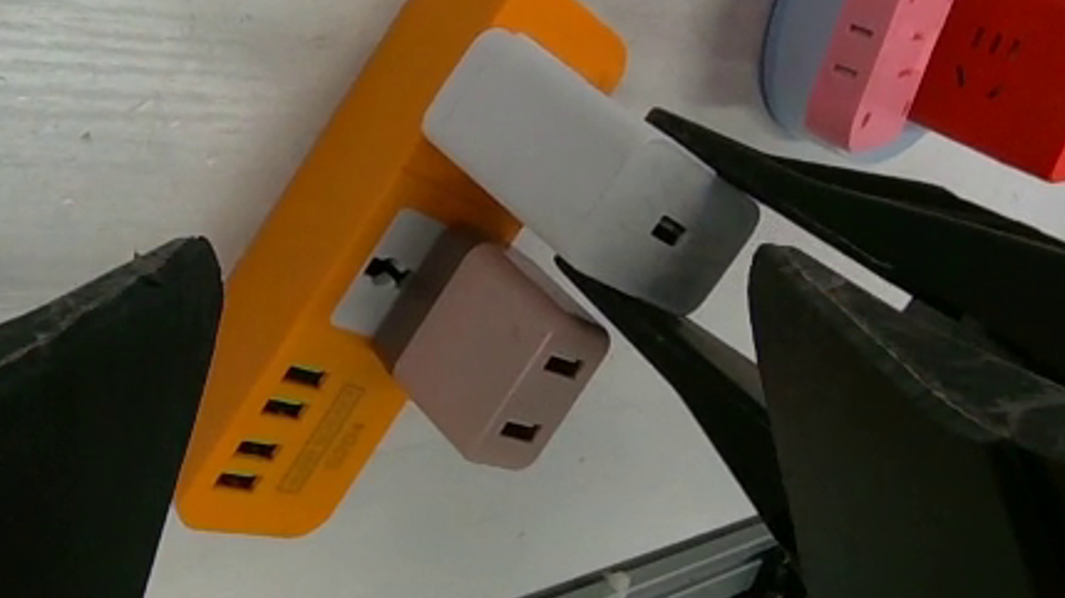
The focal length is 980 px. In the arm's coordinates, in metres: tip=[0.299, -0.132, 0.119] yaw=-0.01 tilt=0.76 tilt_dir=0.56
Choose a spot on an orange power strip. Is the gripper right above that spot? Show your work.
Orange power strip: pixel (299, 400)
Going straight down, the gripper lands at: (213, 59)
Offset right in the picture ≈ -0.003 m
Offset up in the picture ≈ -0.080 m
Picture right, in the arm's axes = (cos(yaw), sin(yaw)) = (cos(-0.01), sin(-0.01)) = (1.000, -0.010)
Picture up, in the arm's axes = (-sin(yaw), cos(yaw)) = (0.010, 1.000)
Move = offset right × picture right + offset up × picture up = -0.003 × (1.000, -0.010) + (-0.080) × (0.010, 1.000) = (-0.004, -0.080) m
Goal = tip + move = (0.299, -0.132) + (-0.004, -0.080) = (0.295, -0.212) m
Distance to move = √((-0.004)² + (-0.080)²) = 0.080 m
Lined up (within 0.02 m)? 0.080 ≥ 0.02, so no
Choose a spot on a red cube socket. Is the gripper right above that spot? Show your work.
Red cube socket: pixel (1043, 70)
Going straight down, the gripper lands at: (213, 59)
Offset right in the picture ≈ 0.241 m
Offset up in the picture ≈ -0.042 m
Picture right, in the arm's axes = (cos(yaw), sin(yaw)) = (cos(-0.01), sin(-0.01)) = (1.000, -0.010)
Picture up, in the arm's axes = (-sin(yaw), cos(yaw)) = (0.010, 1.000)
Move = offset right × picture right + offset up × picture up = 0.241 × (1.000, -0.010) + (-0.042) × (0.010, 1.000) = (0.241, -0.044) m
Goal = tip + move = (0.299, -0.132) + (0.241, -0.044) = (0.540, -0.176) m
Distance to move = √(0.241² + (-0.044)²) = 0.245 m
Lined up (within 0.02 m)? 0.245 ≥ 0.02, so no
